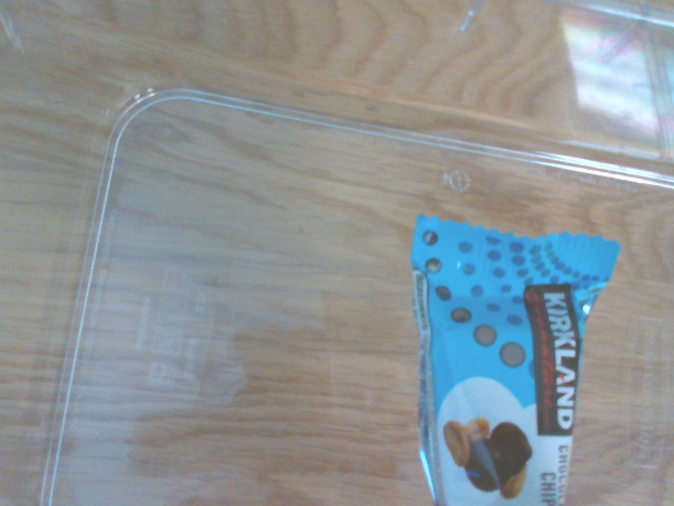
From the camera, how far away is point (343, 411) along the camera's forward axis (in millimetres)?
214

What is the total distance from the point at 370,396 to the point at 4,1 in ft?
0.57

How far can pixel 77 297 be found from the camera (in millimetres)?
206

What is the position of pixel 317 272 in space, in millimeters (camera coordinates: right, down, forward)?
(-6, 7, 219)

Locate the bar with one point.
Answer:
[514, 369]

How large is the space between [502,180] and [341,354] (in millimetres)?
83

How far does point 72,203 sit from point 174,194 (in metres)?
0.03

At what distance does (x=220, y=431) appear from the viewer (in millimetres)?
207

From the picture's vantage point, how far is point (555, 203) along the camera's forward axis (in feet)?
0.78

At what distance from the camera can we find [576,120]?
0.24m

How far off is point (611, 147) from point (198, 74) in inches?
5.84

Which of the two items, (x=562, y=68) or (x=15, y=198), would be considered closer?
(x=15, y=198)

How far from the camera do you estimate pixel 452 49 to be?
0.24 meters

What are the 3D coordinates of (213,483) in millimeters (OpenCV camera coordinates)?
(-38, 70, 205)

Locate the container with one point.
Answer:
(253, 348)

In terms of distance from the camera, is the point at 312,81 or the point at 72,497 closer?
the point at 72,497

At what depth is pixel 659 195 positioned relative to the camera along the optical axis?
0.24m

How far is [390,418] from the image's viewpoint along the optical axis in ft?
0.71
